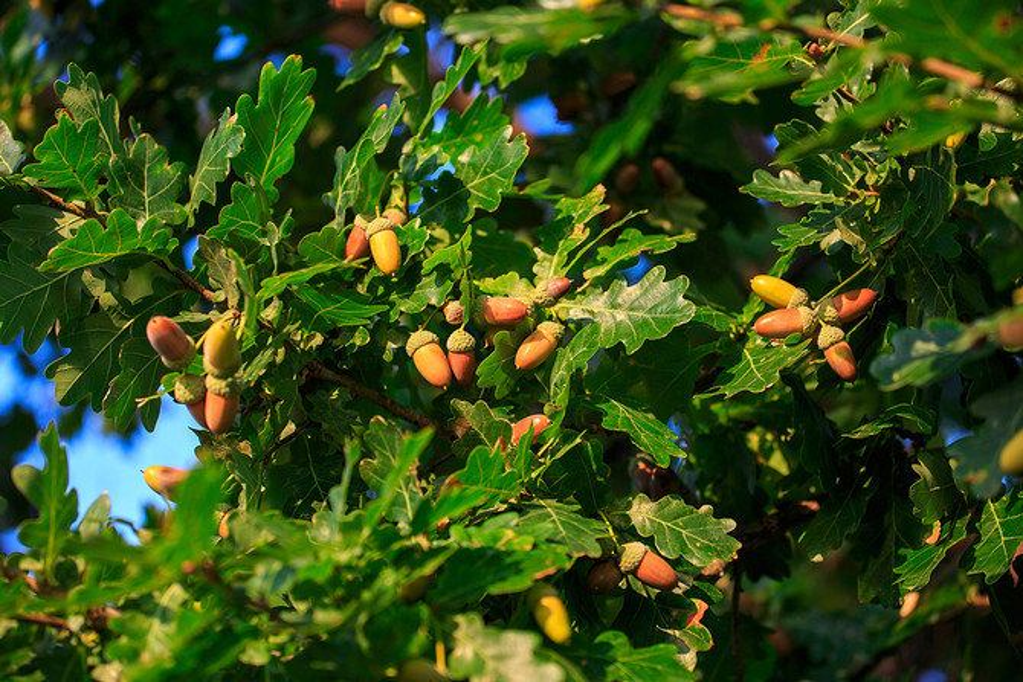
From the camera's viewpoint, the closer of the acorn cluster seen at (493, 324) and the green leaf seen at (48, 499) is the green leaf.
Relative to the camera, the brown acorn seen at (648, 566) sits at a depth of ninety-nine centimetres.
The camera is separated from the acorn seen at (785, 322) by one hundred five centimetres.
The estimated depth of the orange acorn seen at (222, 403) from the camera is ninety-eight centimetres.
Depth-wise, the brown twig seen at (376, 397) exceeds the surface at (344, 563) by seventeen centimetres.
